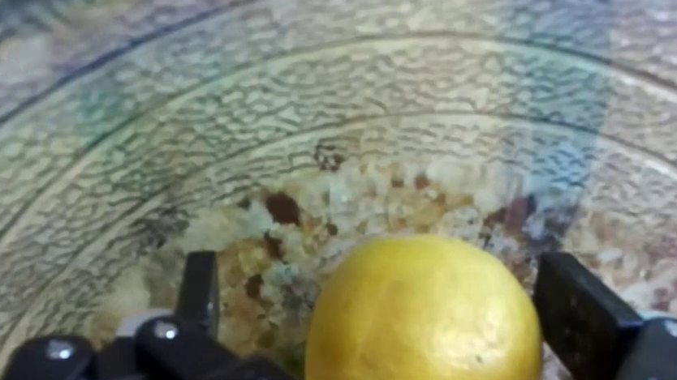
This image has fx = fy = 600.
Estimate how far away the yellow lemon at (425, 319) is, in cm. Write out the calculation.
Actual size ≈ 5.2 cm
Endpoints: (309, 324), (536, 316)
Apparent size = √((536 − 309)² + (324 − 316)²) = 227 px
Distance from the camera = focal length × actual size ÷ apparent size = 600 × 5.2 ÷ 227 = 13.7 cm
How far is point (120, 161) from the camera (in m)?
0.121
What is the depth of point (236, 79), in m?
0.112
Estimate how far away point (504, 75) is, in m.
0.121
